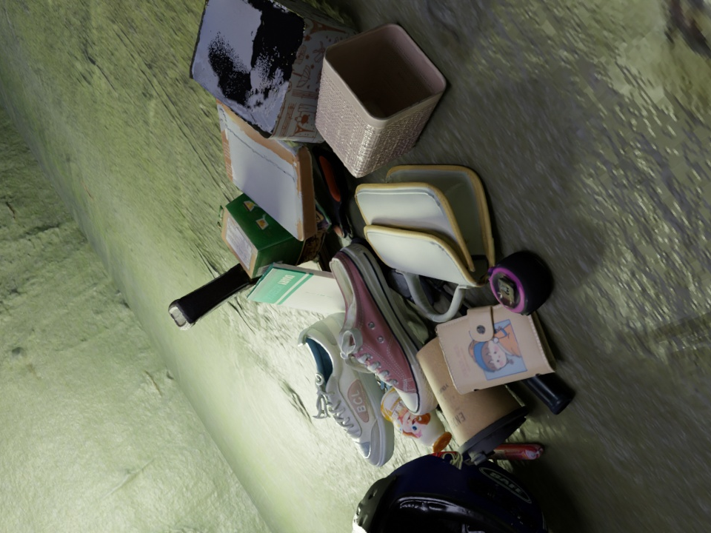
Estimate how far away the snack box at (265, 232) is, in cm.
91.9
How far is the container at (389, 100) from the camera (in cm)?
66.0
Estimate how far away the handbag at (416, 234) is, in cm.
72.3
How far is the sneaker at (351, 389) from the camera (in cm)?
100.7
